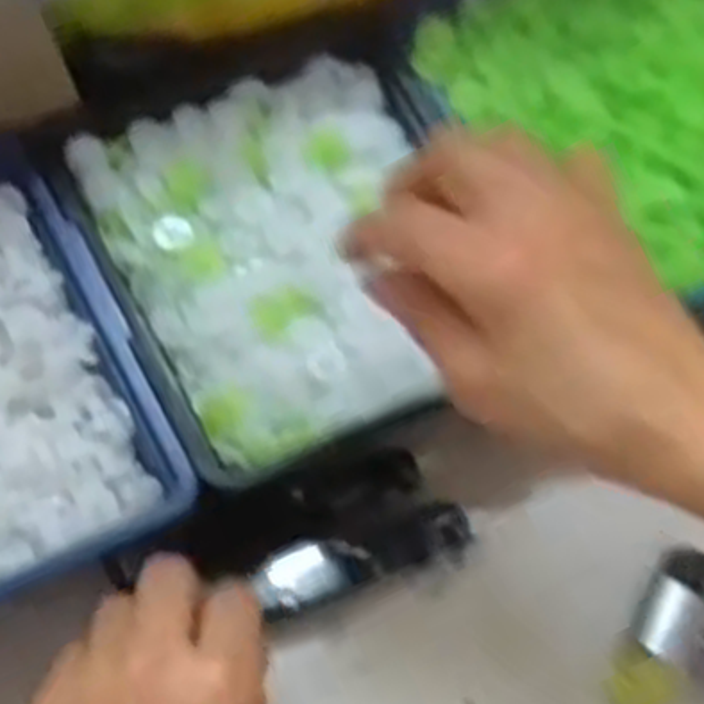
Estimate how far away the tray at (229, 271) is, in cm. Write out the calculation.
Edges: (212, 98), (360, 433)
Physical size ≈ 13.7 cm
Apparent size = √((360 − 212)² + (433 − 98)²) = 366 px
Focal length ≈ 1320 px
Distance = focal length × physical size ÷ apparent size = 1320 × 13.7 ÷ 366 = 49.4 cm
